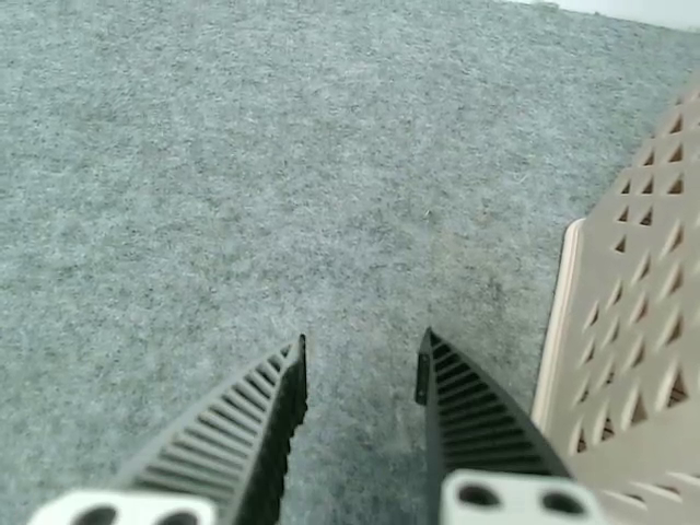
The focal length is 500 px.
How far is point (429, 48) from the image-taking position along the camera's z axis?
0.888 ft

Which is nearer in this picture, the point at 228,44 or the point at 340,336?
the point at 340,336

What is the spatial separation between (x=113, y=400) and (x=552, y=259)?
0.588 ft

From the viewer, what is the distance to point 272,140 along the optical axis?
8.79 inches

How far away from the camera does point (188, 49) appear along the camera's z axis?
0.244 m

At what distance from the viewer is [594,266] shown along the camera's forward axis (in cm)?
18.7

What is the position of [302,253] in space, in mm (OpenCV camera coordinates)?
(-14, -1, 198)

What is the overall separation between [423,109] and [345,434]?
15.9 centimetres

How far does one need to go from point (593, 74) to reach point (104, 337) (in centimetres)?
27.9

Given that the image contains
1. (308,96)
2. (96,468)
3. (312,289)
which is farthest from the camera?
(308,96)

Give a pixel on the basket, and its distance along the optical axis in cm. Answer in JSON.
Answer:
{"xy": [634, 329], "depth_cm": 14.5}

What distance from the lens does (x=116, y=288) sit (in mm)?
180

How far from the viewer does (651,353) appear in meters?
0.132

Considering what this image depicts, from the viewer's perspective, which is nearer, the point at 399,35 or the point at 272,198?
the point at 272,198

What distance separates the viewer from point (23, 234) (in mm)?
184

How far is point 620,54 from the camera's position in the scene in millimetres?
292

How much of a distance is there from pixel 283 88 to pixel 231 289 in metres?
0.109

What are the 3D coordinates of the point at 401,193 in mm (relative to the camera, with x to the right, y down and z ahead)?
(28, -28, 219)
